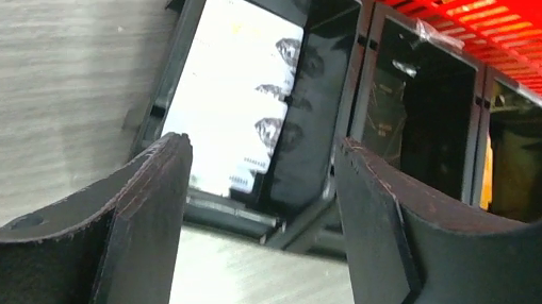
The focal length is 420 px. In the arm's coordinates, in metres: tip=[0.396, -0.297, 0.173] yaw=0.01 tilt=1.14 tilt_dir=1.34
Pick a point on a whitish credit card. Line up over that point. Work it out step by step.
Whitish credit card: pixel (229, 88)
Where the gripper would land: (157, 164)
Gap right in the picture ≈ 0.045 m
Gap up in the picture ≈ 0.054 m
Picture right, in the arm's axes = (cos(yaw), sin(yaw)) = (cos(0.01), sin(0.01)) = (1.000, 0.010)
Picture up, in the arm's axes = (-sin(yaw), cos(yaw)) = (-0.010, 1.000)
Move = gap right × picture right + gap up × picture up = 0.045 × (1.000, 0.010) + 0.054 × (-0.010, 1.000) = (0.044, 0.054) m
Target = tip + move = (0.396, -0.297) + (0.044, 0.054) = (0.440, -0.243) m
Distance to move = √(0.044² + 0.054²) = 0.070 m
Already lined up (within 0.02 m)? 0.070 ≥ 0.02, so no
